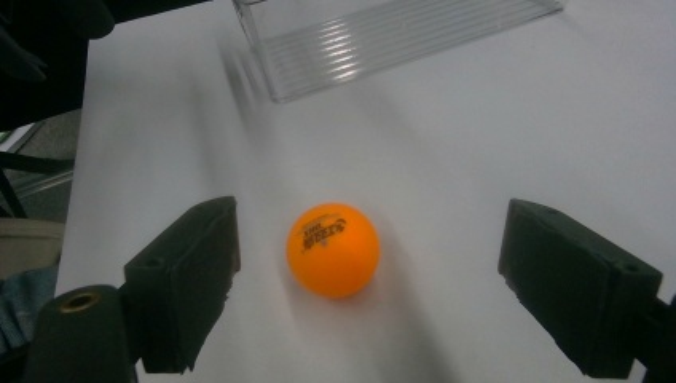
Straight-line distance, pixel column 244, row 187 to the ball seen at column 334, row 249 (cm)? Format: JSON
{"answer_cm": 10}

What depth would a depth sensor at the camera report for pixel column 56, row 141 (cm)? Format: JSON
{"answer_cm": 132}

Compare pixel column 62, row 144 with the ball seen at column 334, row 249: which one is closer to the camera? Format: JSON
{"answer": "ball seen at column 334, row 249"}

